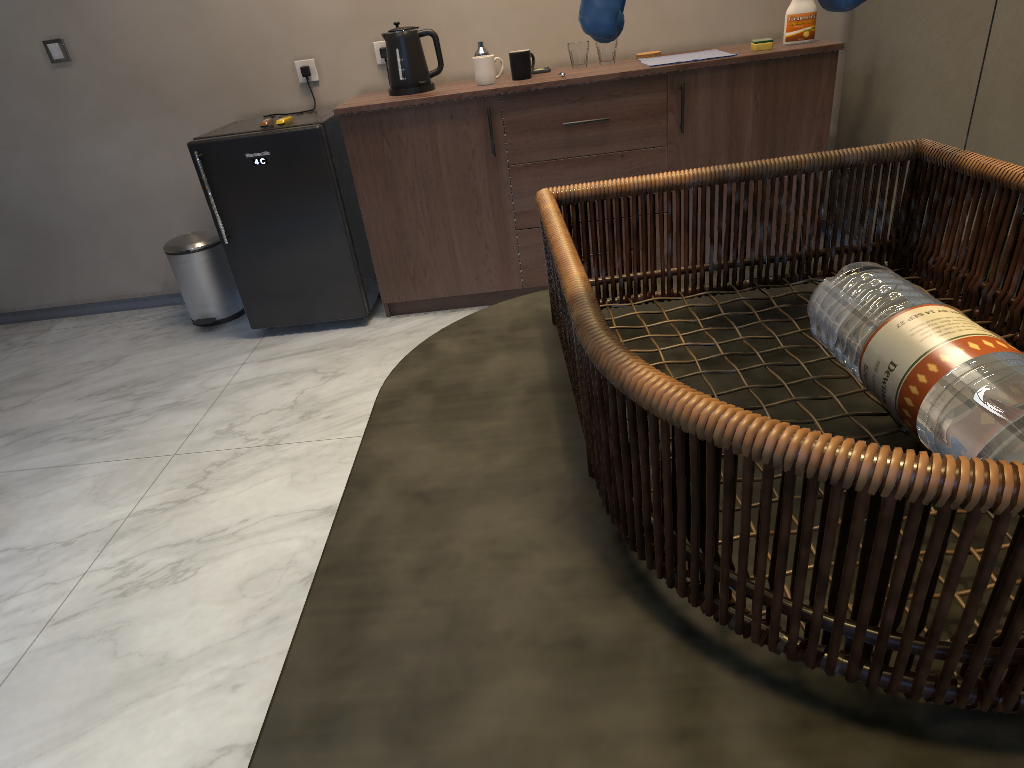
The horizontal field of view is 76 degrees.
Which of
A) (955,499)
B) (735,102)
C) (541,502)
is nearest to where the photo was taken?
(955,499)

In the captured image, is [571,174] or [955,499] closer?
[955,499]

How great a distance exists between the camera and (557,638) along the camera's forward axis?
31.2 centimetres

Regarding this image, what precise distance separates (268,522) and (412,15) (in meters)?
2.078

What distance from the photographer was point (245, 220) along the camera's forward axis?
8.249ft

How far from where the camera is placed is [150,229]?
307.0cm

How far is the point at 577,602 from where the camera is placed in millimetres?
329

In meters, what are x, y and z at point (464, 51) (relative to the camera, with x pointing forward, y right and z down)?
(2.698, -0.196, -1.370)

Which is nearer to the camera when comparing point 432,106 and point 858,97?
point 432,106

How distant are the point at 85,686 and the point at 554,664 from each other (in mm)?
1433

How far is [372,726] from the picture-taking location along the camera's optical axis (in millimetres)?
284

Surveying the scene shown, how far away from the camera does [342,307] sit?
2695 millimetres

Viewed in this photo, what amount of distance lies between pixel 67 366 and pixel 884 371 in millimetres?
3158

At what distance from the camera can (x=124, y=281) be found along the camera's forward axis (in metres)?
3.199

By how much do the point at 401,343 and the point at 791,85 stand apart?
1.701 meters

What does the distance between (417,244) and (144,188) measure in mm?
1382

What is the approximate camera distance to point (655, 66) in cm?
230.3

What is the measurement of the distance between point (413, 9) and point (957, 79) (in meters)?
1.953

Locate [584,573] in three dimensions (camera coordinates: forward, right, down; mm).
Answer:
(345, 38, 100)

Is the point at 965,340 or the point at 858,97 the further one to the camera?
the point at 858,97

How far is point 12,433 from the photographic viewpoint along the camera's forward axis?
2292mm

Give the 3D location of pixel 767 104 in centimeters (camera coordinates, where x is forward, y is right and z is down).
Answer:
(235.7, 92.0, -100.6)

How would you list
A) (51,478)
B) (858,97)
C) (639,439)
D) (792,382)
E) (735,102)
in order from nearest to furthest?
(639,439) → (792,382) → (51,478) → (735,102) → (858,97)
